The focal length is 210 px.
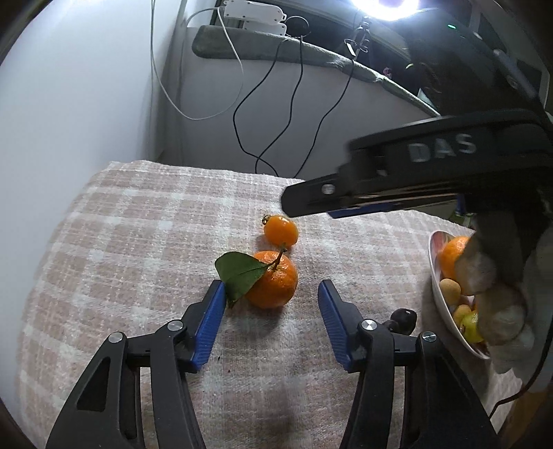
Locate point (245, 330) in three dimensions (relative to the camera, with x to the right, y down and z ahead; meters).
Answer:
(-0.017, 0.063, 0.122)

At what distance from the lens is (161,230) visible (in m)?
0.155

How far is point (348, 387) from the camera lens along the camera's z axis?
0.349ft

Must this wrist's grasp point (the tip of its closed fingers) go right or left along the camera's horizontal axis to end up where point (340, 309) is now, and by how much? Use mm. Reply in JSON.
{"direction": "right", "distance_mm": 31}

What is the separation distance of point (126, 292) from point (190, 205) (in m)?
0.097

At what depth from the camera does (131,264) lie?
0.128m

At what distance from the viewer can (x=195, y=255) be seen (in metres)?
0.149

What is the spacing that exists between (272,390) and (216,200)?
0.540 ft

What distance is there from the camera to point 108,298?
0.345ft

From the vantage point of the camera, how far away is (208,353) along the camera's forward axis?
7.7cm

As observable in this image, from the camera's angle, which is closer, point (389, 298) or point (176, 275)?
point (176, 275)

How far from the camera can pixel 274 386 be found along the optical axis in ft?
0.328

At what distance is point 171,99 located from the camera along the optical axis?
1.246 ft

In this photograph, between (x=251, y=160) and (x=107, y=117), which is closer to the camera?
(x=107, y=117)

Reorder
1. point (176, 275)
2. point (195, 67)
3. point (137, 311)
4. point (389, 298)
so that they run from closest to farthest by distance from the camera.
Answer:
point (137, 311) < point (176, 275) < point (389, 298) < point (195, 67)

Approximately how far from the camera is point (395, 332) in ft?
0.410

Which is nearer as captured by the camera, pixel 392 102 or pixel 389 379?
pixel 389 379

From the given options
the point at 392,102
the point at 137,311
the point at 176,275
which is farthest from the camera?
the point at 392,102

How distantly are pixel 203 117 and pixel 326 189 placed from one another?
43.7 centimetres

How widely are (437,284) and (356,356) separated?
5.58 inches

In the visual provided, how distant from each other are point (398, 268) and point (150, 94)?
0.483 m

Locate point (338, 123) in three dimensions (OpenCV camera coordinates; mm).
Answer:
(161, -260, 455)

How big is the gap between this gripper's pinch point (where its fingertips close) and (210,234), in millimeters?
69

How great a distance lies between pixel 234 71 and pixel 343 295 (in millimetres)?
446

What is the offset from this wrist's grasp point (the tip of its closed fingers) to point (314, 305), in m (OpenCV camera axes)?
(0.031, 0.021, 0.017)

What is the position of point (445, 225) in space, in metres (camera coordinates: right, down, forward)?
(0.334, -0.009, 0.312)

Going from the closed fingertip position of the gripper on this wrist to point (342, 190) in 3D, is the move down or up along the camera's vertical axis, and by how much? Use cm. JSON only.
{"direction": "up", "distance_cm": 5.3}
